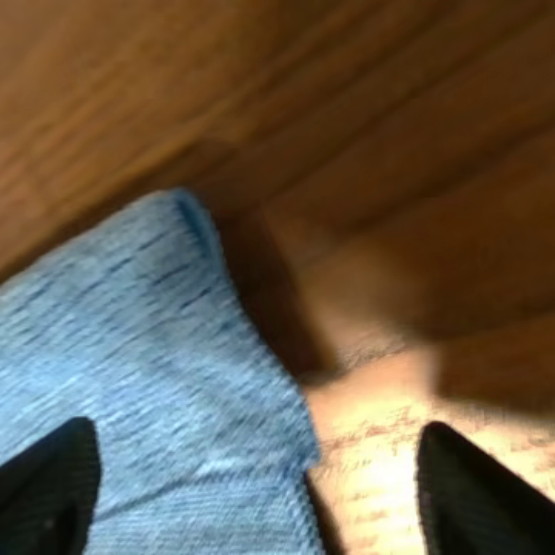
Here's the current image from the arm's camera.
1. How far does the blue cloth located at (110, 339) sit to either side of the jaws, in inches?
1.4in left
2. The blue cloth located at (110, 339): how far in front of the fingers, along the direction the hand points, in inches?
1.3in
